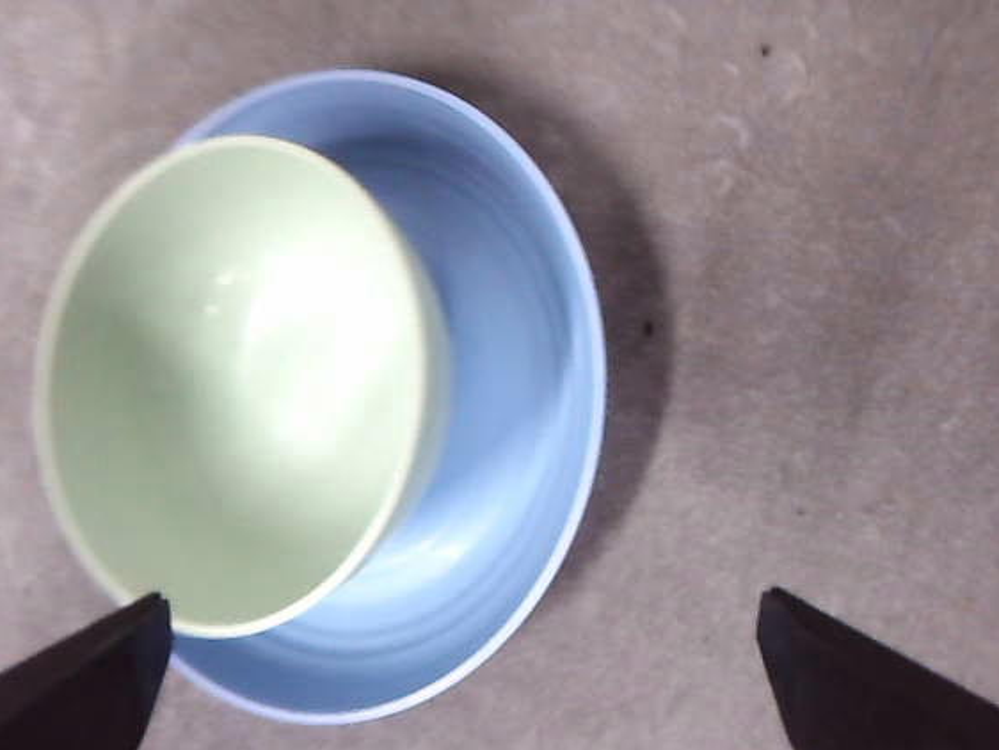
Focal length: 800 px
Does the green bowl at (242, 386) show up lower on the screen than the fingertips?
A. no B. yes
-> A.
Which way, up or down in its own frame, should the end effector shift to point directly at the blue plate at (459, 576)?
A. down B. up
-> A.
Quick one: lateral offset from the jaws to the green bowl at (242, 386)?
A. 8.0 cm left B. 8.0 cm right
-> A.
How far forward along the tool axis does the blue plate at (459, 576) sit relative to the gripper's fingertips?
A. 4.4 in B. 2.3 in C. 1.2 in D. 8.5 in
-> A.
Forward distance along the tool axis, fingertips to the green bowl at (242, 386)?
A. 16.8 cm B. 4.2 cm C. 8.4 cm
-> A.
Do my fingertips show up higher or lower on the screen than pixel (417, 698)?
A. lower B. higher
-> B.
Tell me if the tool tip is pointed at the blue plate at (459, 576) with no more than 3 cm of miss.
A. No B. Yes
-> A.
